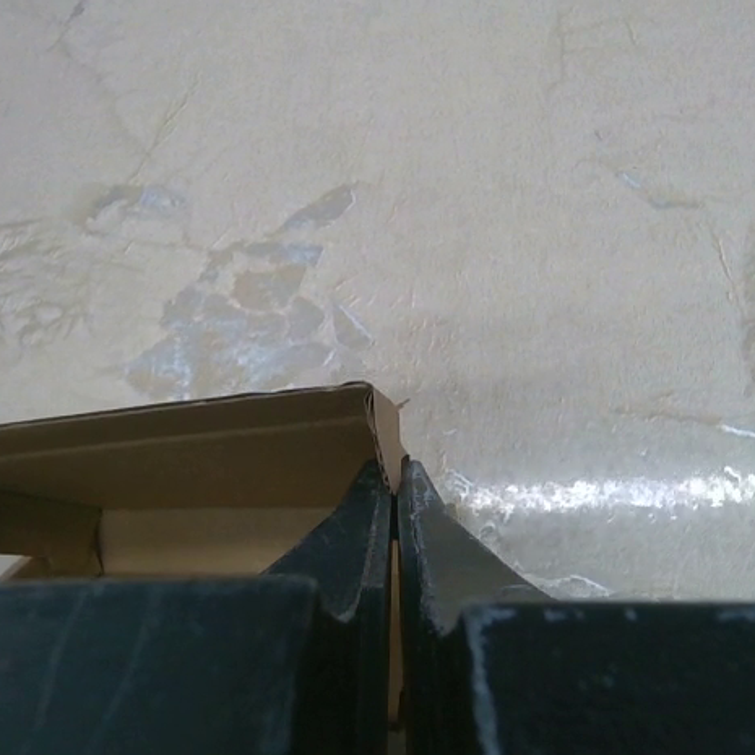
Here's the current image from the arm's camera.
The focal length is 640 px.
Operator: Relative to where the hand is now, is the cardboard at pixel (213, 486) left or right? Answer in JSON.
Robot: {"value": "left"}
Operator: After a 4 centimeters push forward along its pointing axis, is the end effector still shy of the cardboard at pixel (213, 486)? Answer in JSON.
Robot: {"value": false}
